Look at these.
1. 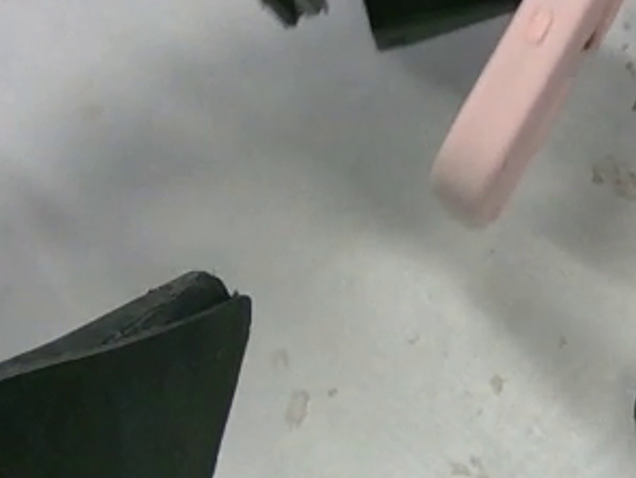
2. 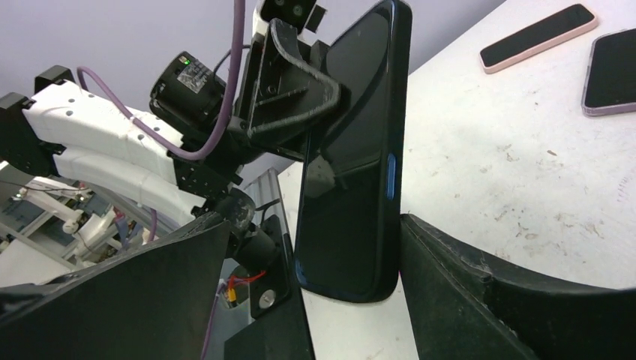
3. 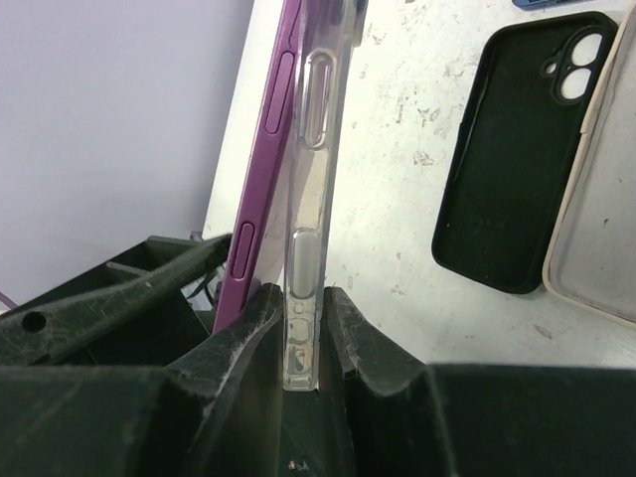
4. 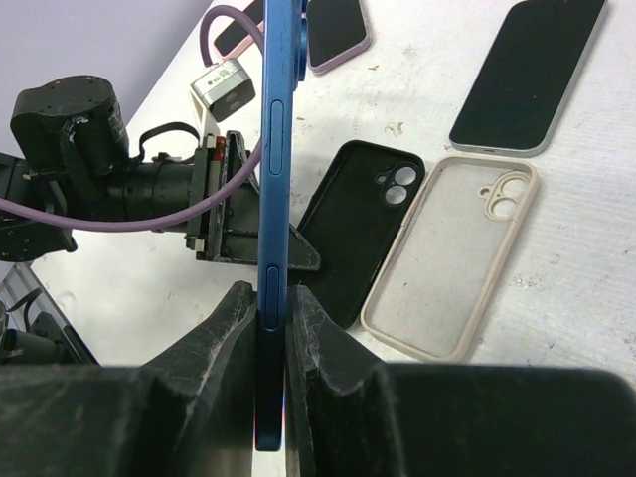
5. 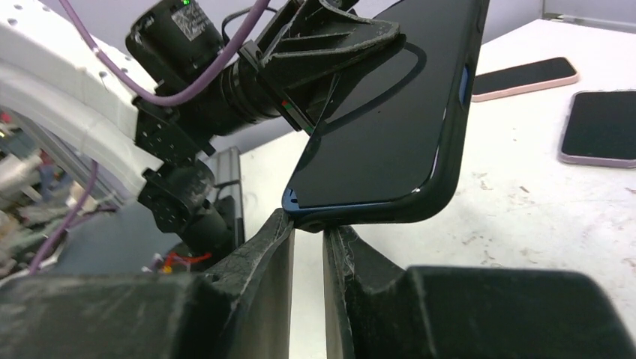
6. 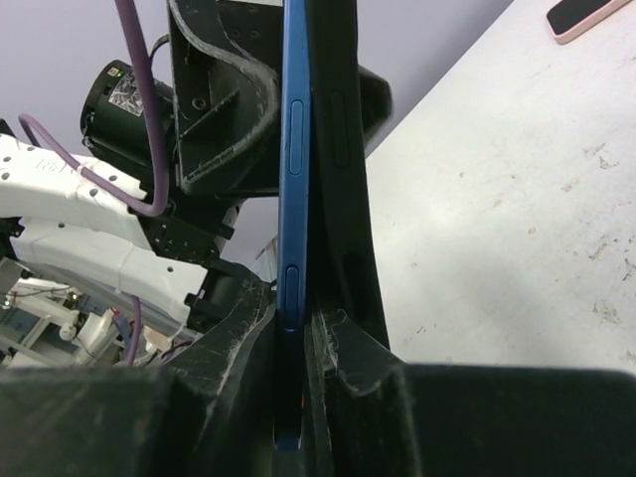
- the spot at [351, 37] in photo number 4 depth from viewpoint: 47.8 centimetres
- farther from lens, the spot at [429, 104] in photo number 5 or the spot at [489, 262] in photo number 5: the spot at [489, 262] in photo number 5
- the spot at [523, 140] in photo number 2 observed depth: 39.5 centimetres
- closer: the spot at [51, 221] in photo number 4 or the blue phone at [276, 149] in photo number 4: the blue phone at [276, 149] in photo number 4
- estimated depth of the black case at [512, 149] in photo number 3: 25.3 centimetres
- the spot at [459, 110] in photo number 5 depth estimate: 10.9 centimetres
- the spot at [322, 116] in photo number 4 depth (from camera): 45.7 centimetres
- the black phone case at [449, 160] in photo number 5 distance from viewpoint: 9.8 centimetres
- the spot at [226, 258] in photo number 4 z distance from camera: 32.0 centimetres
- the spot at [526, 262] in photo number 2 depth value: 29.8 centimetres
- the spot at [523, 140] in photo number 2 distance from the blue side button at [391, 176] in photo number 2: 34.4 centimetres
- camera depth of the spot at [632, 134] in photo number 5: 36.1 centimetres
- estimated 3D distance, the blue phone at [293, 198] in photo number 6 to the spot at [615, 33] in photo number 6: 49.2 centimetres
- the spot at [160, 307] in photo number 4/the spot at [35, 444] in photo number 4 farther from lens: the spot at [160, 307] in photo number 4
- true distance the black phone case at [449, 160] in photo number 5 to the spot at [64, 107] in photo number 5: 39.5 centimetres
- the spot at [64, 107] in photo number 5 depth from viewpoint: 33.8 centimetres
